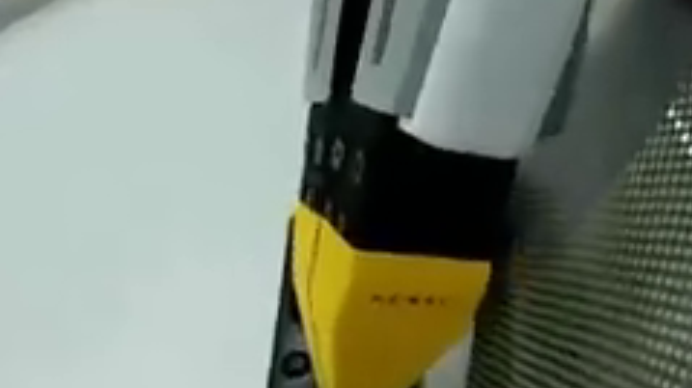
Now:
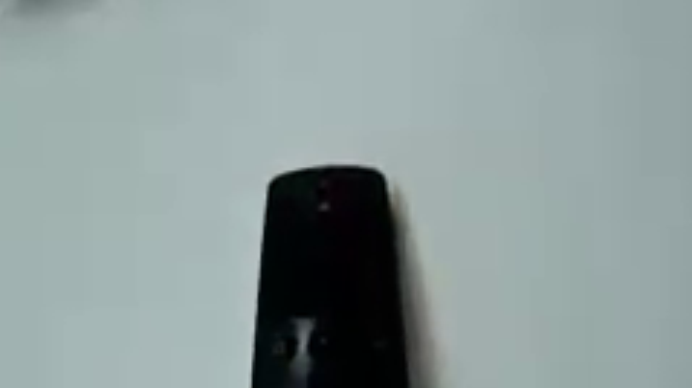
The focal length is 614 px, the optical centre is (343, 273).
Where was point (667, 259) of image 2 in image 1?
[5, 376]
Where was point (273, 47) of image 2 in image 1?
out of view
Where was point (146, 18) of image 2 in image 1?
out of view
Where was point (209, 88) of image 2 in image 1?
out of view
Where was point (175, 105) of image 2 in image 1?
out of view
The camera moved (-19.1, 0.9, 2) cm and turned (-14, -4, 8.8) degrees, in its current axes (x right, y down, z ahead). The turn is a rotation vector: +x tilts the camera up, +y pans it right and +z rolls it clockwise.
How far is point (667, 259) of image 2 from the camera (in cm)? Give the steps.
Same point in image 1: (5, 376)
Lens distortion: too large to triangulate
Depth by eye ≈ 16.6 cm
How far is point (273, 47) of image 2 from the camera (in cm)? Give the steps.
Same point in image 1: out of view, so can't triangulate
Depth by eye ≈ 25.5 cm
